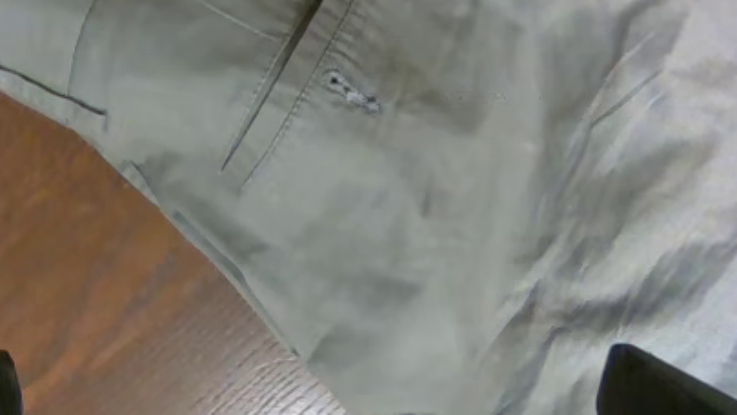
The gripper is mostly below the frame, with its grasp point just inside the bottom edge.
[request] Along the approach direction, how far must the gripper still advance to reach the back pocket at <301, 66>?
[reply] 5.5in from the fingertips.
[request] pointing at the back pocket at <301, 66>: required horizontal and vertical move
[reply] That's 0.1in to the left and 0.8in up.
